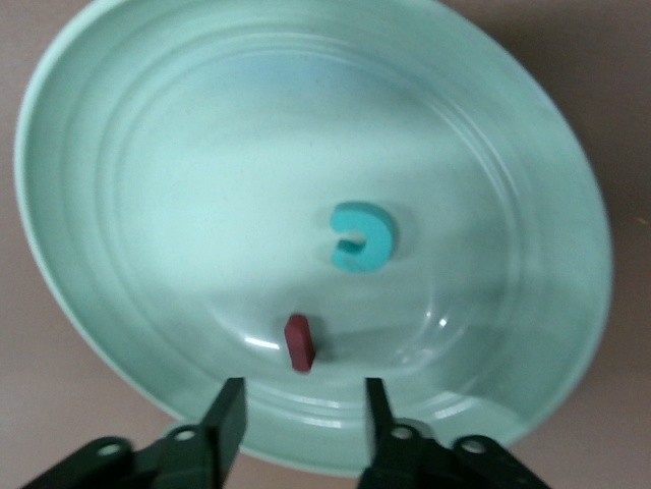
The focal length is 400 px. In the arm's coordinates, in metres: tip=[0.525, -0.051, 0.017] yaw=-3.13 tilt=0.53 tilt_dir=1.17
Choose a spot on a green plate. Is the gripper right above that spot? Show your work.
Green plate: at (123, 183)
Where the gripper would land: (312, 372)
Gap right in the image ≈ -0.067 m
Gap up in the image ≈ 0.085 m
Image right, in the arm's axes = (cos(yaw), sin(yaw)) = (cos(-3.13), sin(-3.13)) = (-1.000, -0.012)
Image up, in the arm's axes = (-sin(yaw), cos(yaw)) = (0.012, -1.000)
Move = gap right × image right + gap up × image up = -0.067 × (-1.000, -0.012) + 0.085 × (0.012, -1.000) = (0.068, -0.084) m
Goal = tip + move = (0.525, -0.051) + (0.068, -0.084) = (0.593, -0.135) m
Distance to move = √(0.068² + (-0.084)²) = 0.108 m
Lined up (within 0.02 m)? 0.108 ≥ 0.02, so no
